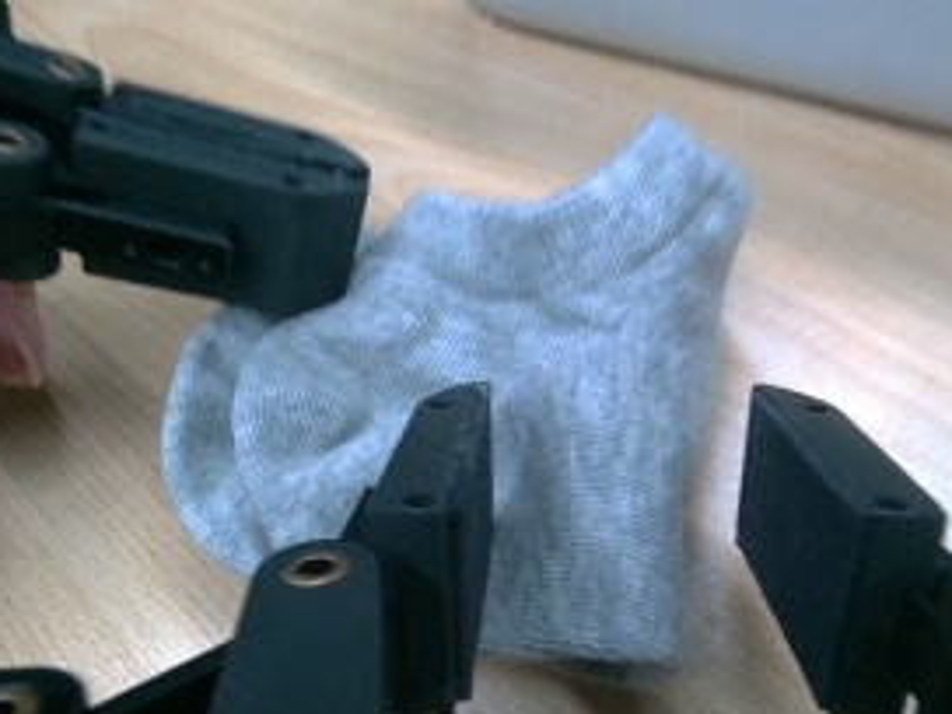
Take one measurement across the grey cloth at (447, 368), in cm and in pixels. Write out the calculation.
Physical size ≈ 7.3 cm
Endpoints: (199, 331), (705, 407)
Size in the image = √((705 - 199)² + (407 - 331)²) = 512 px
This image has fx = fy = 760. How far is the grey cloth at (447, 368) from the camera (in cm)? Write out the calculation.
Distance from the camera = focal length × physical size / size in the image = 760 × 7.3 / 512 = 10.8 cm
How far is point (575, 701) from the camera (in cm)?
11.1
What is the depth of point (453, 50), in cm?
20.4
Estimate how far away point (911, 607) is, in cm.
6.9
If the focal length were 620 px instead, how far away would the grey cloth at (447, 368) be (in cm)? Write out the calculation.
Distance from the camera = focal length × physical size / size in the image = 620 × 7.3 / 512 = 8.8 cm
